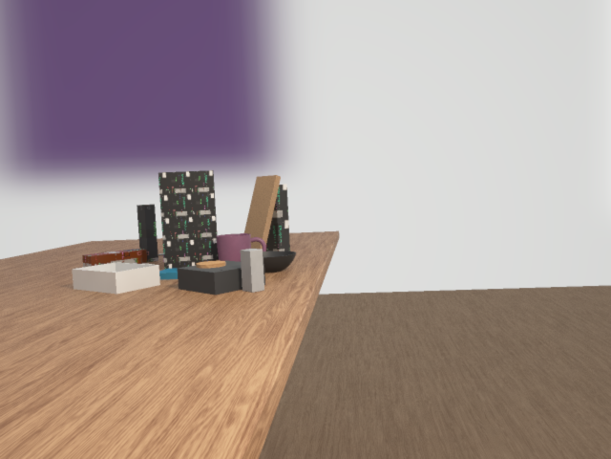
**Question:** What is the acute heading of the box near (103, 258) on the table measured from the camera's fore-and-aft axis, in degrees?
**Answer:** 46

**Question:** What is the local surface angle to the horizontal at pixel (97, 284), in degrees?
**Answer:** 90

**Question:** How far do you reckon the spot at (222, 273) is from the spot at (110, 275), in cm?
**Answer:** 21.8

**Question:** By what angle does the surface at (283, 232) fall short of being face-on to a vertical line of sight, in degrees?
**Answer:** 90

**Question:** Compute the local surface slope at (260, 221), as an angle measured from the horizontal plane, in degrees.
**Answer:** 71

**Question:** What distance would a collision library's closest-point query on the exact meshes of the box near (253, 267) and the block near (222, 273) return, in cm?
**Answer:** 1.1

